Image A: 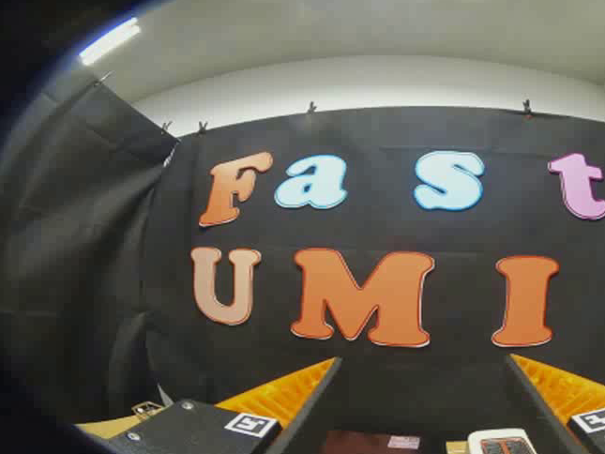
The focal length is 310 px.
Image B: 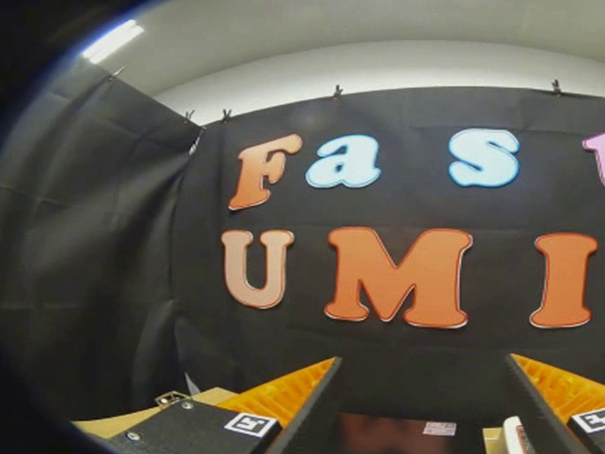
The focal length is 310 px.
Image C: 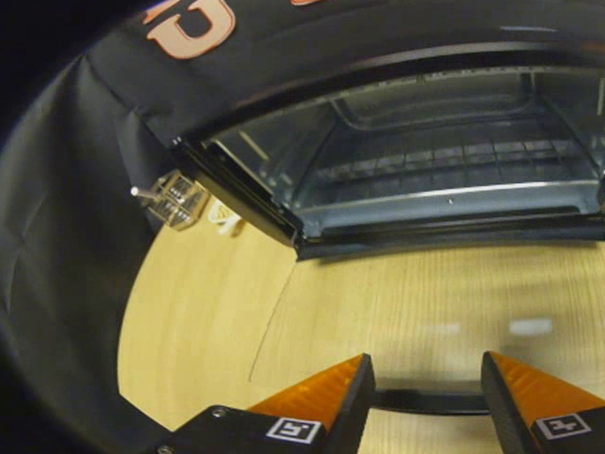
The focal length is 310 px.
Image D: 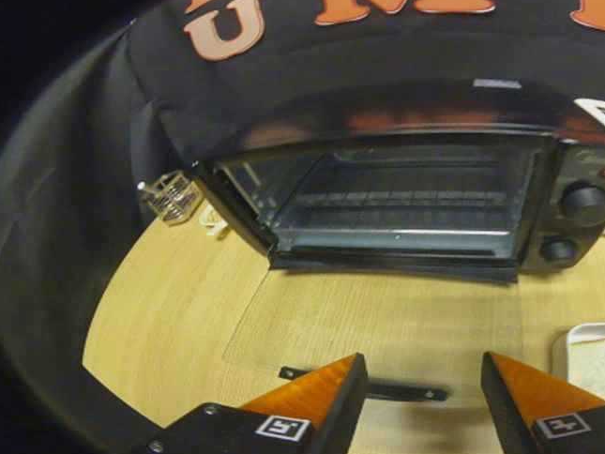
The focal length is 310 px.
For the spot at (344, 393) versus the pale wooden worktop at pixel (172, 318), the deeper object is the pale wooden worktop at pixel (172, 318).
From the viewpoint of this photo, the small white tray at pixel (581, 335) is 0.16 m away.
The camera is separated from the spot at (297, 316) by 0.34 m.
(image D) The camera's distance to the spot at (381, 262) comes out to 0.32 m.
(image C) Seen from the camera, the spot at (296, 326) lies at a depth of 0.31 m.
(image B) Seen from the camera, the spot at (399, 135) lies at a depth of 0.74 m.
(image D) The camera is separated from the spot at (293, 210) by 0.40 m.
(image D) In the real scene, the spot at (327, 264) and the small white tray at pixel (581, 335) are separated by 0.28 m, point to point.
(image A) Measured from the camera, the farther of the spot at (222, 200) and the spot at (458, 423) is the spot at (222, 200).
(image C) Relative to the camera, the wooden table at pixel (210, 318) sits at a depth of 0.40 m.
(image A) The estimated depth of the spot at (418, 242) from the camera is 0.67 m.
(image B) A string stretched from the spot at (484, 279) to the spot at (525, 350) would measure 0.22 m.
